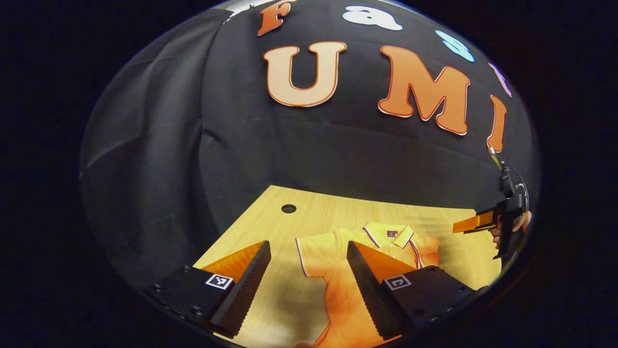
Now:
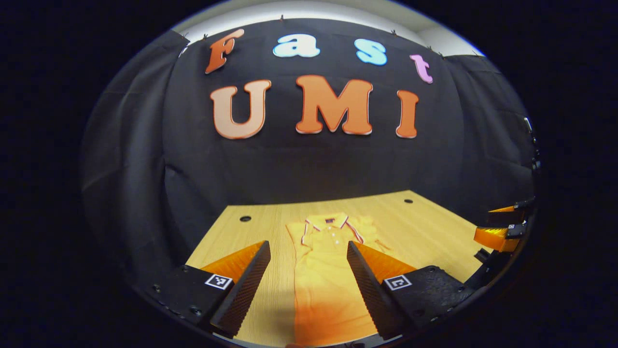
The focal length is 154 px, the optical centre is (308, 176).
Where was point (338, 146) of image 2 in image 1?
[426, 141]
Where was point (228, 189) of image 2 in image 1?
[275, 166]
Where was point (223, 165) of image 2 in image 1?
[275, 137]
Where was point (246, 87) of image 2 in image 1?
[312, 47]
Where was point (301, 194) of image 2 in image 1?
[363, 189]
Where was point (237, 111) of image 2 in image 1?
[298, 74]
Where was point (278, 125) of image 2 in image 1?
[352, 99]
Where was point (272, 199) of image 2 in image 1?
[326, 188]
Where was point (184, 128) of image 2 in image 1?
[231, 90]
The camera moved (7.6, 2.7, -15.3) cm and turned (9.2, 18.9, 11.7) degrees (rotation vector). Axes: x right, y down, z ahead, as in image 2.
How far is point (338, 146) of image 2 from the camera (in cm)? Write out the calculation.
Match in image 1: (426, 141)
Lens distortion: too large to triangulate
Estimated depth ≈ 71.8 cm
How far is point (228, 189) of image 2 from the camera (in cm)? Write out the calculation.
Match in image 1: (275, 166)
Lens distortion: too large to triangulate
Estimated depth ≈ 71.5 cm
